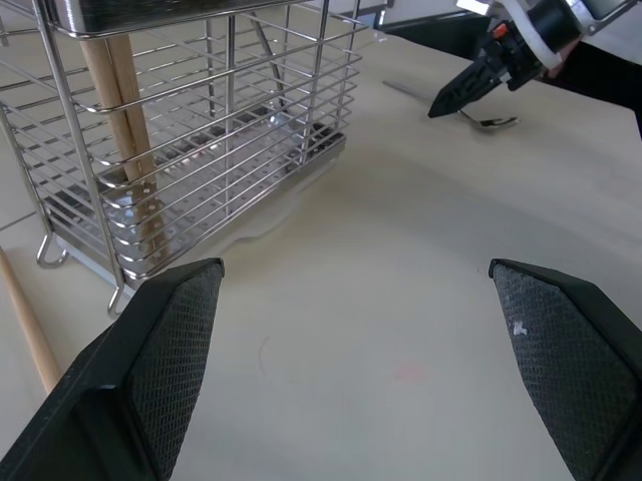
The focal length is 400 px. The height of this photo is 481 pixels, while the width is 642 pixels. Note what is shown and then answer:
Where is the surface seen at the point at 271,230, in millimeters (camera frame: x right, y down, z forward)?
(-33, -7, 268)

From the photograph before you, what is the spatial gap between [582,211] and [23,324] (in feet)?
1.332

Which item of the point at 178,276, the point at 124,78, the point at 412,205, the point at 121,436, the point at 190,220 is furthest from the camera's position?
the point at 412,205

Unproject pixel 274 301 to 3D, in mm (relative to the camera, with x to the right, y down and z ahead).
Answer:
(-26, 33, 224)

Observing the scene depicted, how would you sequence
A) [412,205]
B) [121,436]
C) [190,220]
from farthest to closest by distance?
1. [412,205]
2. [190,220]
3. [121,436]

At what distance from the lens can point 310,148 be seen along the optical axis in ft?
0.991

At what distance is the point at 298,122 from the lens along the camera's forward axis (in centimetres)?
31.6

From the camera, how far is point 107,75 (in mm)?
152

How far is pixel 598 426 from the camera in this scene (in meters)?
0.064

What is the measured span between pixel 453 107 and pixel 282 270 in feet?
0.934

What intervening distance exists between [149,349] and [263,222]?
21.2 centimetres

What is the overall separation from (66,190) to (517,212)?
0.315m

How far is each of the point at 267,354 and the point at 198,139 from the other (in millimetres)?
178

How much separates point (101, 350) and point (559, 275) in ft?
0.289

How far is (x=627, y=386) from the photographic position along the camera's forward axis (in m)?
0.059

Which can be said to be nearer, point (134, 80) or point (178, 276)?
point (178, 276)

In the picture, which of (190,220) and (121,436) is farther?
(190,220)

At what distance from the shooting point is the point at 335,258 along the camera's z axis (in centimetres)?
25.7

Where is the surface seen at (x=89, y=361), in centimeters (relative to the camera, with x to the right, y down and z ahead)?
(-3.6, 1.9, 6.1)

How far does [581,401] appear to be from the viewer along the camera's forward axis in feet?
0.223

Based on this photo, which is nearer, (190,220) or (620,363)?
(620,363)

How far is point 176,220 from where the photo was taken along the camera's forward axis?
23.2 centimetres

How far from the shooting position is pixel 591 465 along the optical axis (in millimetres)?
65
